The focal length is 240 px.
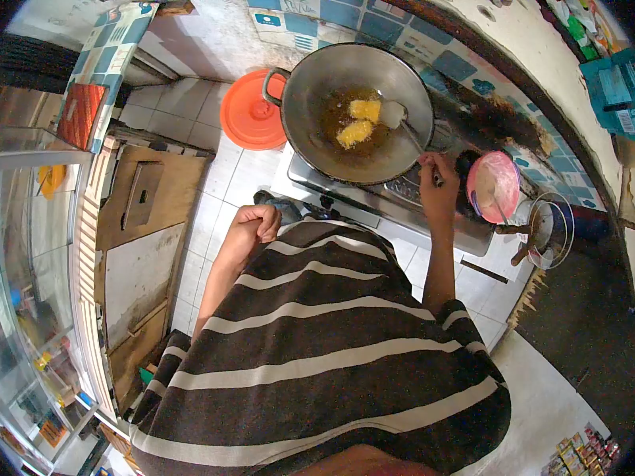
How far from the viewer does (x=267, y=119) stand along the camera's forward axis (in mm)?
937

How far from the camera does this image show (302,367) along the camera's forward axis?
0.20 metres

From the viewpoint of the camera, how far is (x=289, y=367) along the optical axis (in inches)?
7.93

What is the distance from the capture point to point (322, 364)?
0.20 m

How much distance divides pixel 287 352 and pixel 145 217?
3.054ft

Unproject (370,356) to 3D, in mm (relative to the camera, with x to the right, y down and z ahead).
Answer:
(51, 112, 208)

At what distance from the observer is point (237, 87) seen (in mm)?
908

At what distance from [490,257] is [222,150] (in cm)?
153.0

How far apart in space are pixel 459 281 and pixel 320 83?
4.809 ft

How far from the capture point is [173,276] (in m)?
1.34

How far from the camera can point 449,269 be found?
381 mm

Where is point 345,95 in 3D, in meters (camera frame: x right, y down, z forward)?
(0.076, -0.380, 0.566)

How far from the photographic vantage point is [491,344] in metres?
1.66

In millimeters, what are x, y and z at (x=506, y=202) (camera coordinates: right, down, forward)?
(605, -115, 597)

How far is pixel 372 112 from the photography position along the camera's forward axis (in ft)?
1.92
